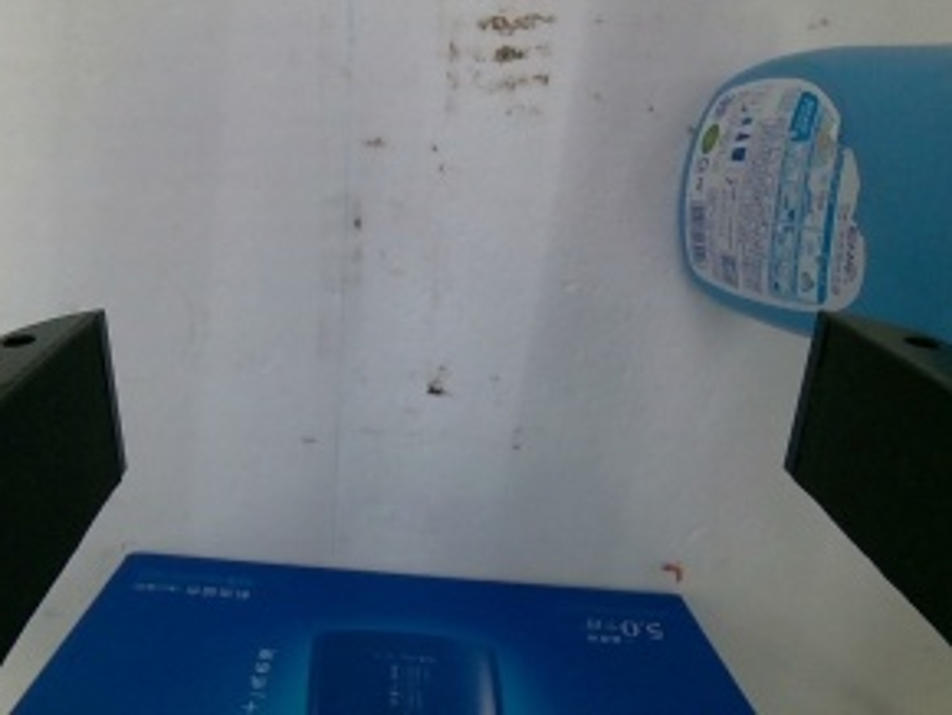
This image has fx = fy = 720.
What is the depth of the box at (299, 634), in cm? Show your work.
True size ≈ 24.3 cm
Edges: (70, 634), (700, 634)
Size in the image = 700 − 70 = 630 px
Depth = focal length × true size / size in the image = 720 × 24.3 / 630 = 27.8 cm
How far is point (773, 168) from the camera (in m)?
0.21
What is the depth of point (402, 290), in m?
0.29
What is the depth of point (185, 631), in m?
0.26
